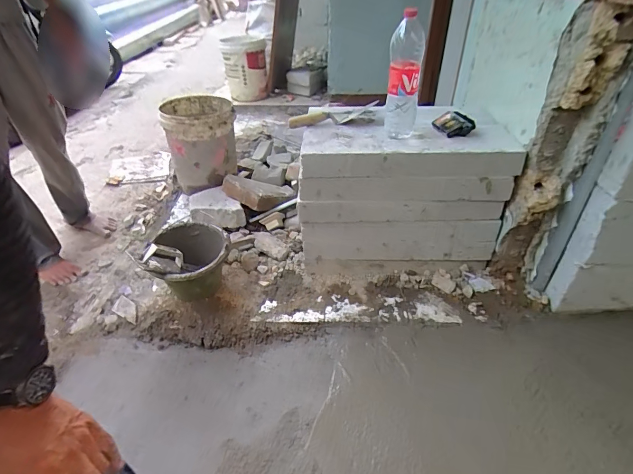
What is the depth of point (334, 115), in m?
1.187
